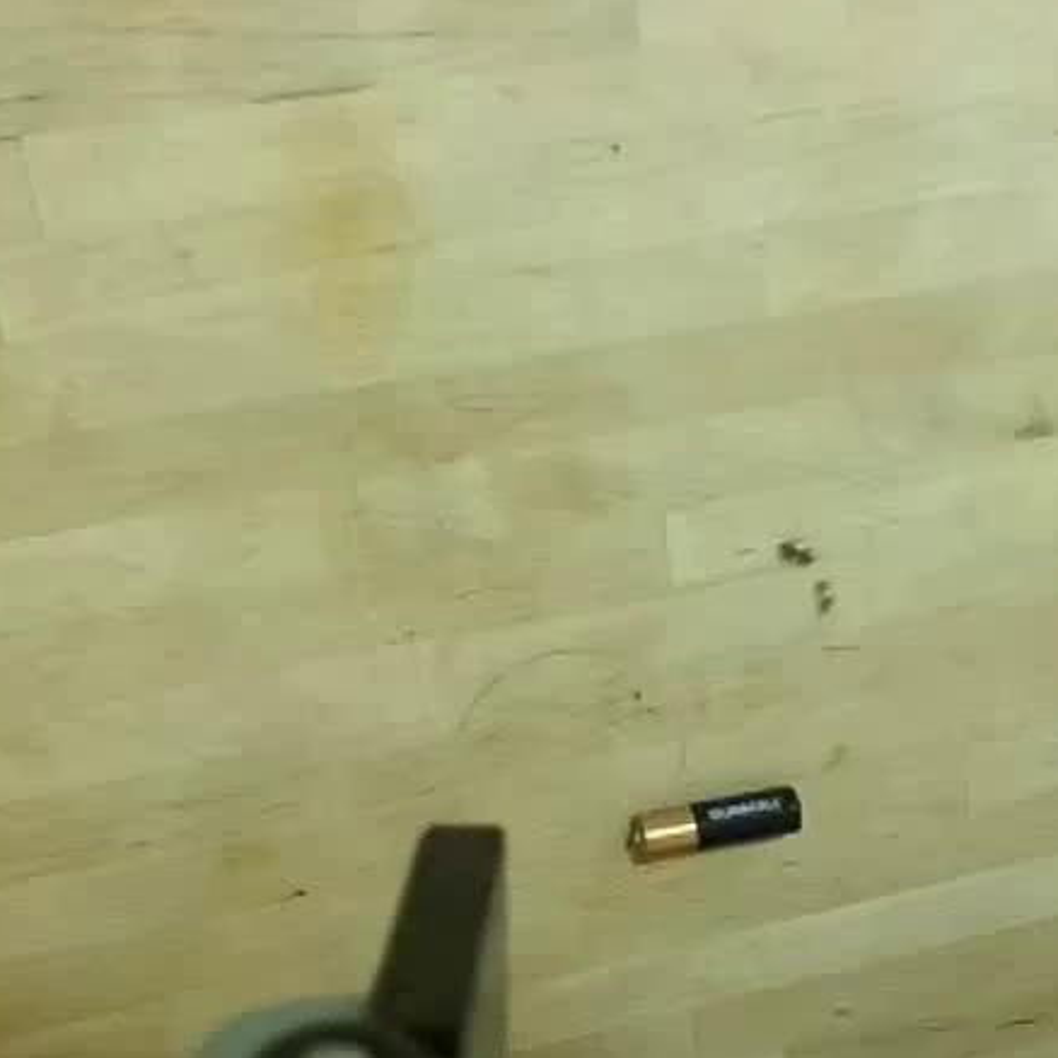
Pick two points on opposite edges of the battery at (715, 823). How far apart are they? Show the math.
Actual span ≈ 5.3 cm
Edge pixels: (627, 840), (801, 808)
Span in the image = √((801 − 627)² + (840 − 808)²) = 177 px
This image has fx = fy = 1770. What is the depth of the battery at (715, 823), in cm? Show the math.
Depth = focal length × actual span ÷ span in the image = 1770 × 5.3 ÷ 177 = 53.0 cm
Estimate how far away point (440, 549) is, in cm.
47.3
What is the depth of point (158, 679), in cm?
46.6
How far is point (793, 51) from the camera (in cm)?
44.7
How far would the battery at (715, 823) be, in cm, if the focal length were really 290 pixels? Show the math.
Depth = focal length × actual span ÷ span in the image = 290 × 5.3 ÷ 177 = 8.7 cm
